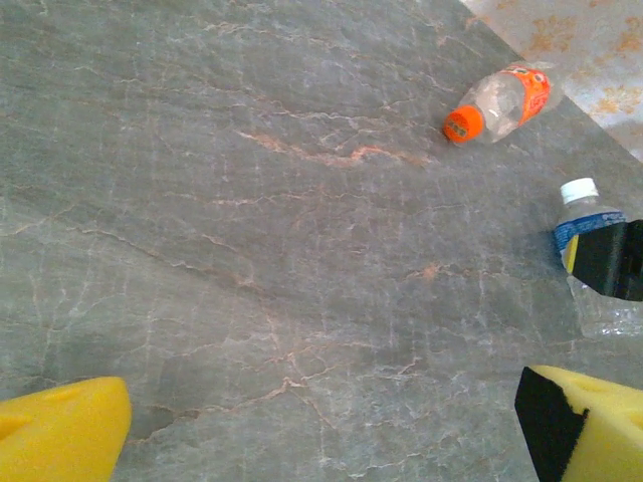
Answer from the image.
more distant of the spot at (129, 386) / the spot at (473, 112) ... The spot at (473, 112).
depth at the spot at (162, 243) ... 9.0 in.
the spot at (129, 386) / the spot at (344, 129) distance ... 9.2 in.
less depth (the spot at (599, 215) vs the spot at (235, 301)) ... The spot at (235, 301).
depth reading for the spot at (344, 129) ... 12.6 in.
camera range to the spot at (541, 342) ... 14.7 in.
